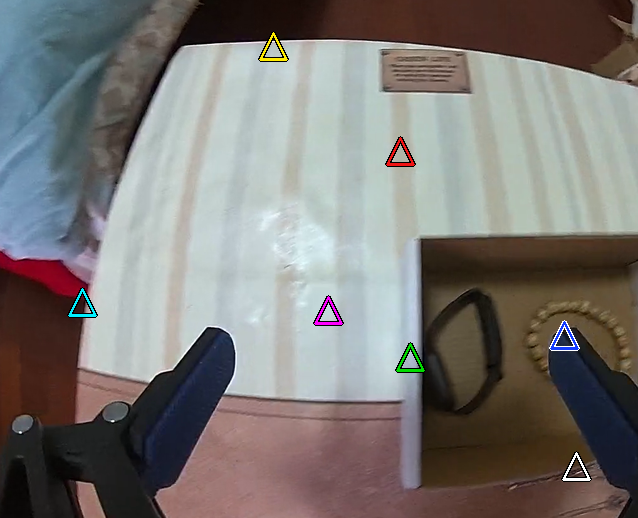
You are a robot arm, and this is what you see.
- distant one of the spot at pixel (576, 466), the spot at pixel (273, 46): spot at pixel (273, 46)
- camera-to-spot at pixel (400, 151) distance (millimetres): 261
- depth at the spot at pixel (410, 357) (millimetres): 164
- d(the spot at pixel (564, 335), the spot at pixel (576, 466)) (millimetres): 102
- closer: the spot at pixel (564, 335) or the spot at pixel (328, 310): spot at pixel (564, 335)
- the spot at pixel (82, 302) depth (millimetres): 765
